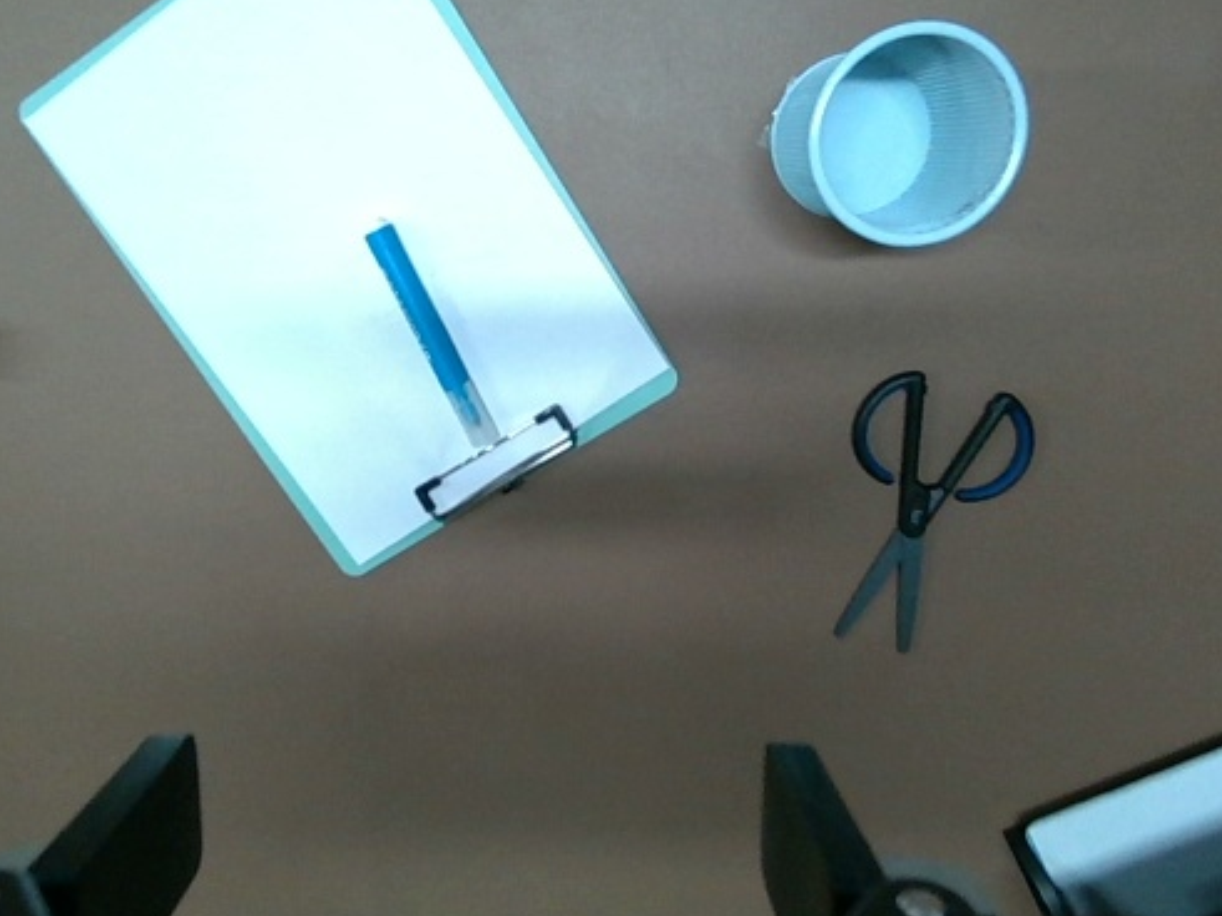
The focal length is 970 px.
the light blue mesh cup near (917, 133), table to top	9.7cm
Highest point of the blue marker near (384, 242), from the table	1.7cm
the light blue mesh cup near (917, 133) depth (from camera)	48.2cm
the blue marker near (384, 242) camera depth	49.4cm
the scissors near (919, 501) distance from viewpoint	53.1cm
